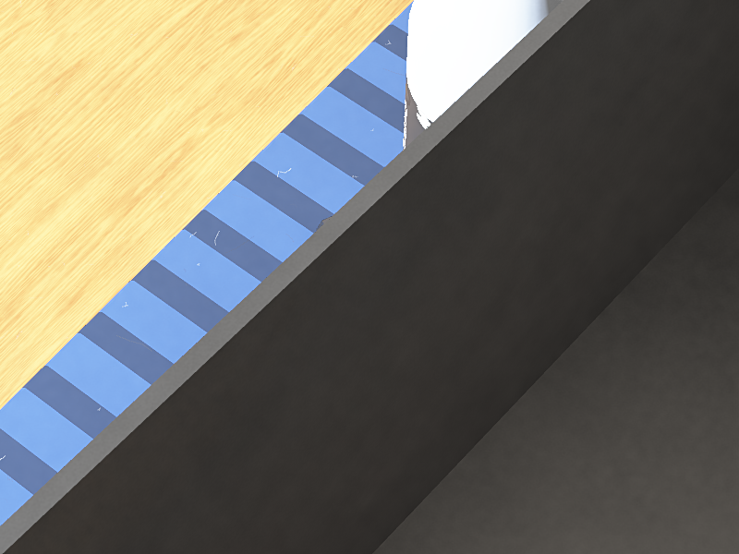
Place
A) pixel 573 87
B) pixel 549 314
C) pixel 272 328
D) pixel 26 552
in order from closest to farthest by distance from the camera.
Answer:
pixel 26 552 → pixel 272 328 → pixel 573 87 → pixel 549 314

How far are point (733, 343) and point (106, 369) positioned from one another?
0.753 ft

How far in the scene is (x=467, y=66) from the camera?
0.593m

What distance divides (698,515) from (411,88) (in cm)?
18.1

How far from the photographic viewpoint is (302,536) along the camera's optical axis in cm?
58.8

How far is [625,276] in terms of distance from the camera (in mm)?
710

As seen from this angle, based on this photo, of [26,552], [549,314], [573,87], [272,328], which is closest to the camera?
[26,552]

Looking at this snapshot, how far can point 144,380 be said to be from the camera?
2.303 ft

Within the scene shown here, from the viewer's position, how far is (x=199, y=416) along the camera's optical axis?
0.468 m

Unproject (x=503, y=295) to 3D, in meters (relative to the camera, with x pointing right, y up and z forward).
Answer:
(0.042, -0.006, 0.605)

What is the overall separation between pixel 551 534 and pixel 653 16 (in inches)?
7.74

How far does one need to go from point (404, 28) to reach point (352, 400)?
0.911 feet

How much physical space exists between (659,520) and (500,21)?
0.194 meters

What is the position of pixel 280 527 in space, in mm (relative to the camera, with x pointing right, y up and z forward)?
(-26, -74, 566)

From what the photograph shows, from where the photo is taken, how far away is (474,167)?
1.693 feet

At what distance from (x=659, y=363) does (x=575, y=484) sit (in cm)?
5.9

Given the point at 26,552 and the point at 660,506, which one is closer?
the point at 26,552

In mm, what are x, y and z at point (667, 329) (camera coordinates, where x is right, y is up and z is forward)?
(110, -19, 709)

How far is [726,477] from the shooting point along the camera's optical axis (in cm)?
67.7

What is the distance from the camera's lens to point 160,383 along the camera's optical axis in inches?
17.64

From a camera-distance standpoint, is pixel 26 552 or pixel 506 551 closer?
pixel 26 552

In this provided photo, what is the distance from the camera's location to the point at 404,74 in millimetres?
778

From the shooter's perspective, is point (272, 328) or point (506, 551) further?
point (506, 551)
